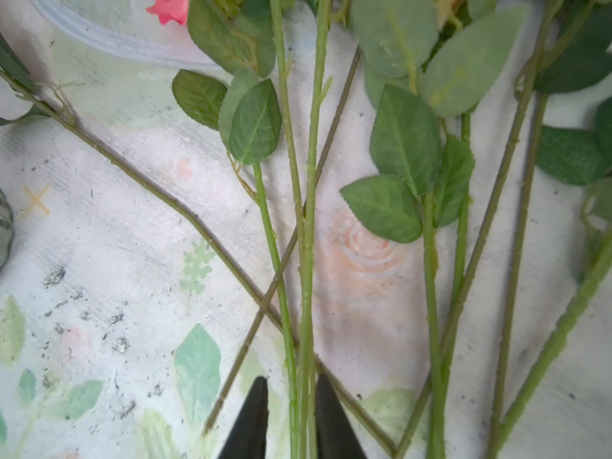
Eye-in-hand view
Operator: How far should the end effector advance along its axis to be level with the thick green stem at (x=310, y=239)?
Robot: 78 millimetres or so.
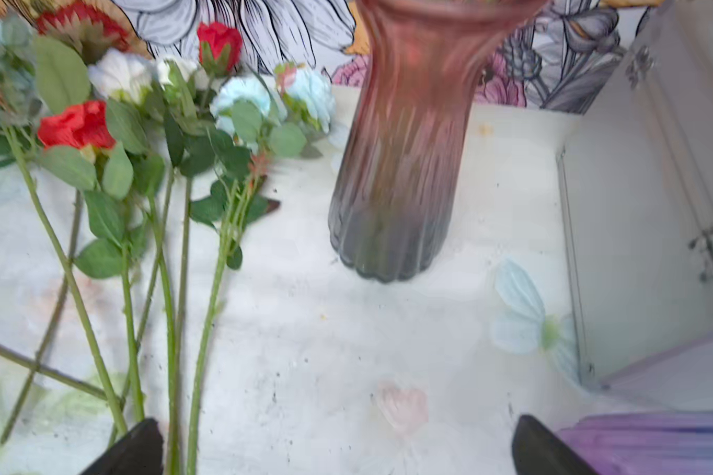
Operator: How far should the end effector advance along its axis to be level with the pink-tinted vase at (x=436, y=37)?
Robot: 101 millimetres or so.
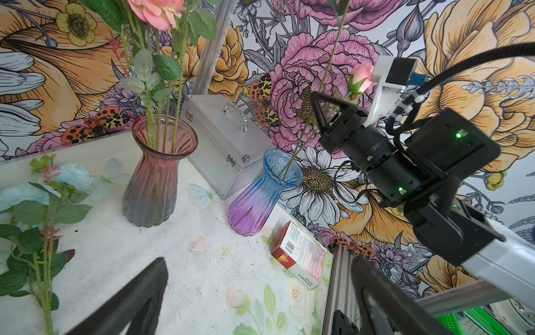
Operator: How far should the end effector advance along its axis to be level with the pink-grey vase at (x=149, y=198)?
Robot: 227 millimetres or so.
